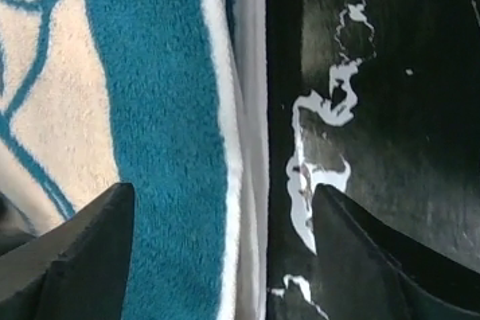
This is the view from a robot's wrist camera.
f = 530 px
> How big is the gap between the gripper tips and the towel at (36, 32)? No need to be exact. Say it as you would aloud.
Four inches
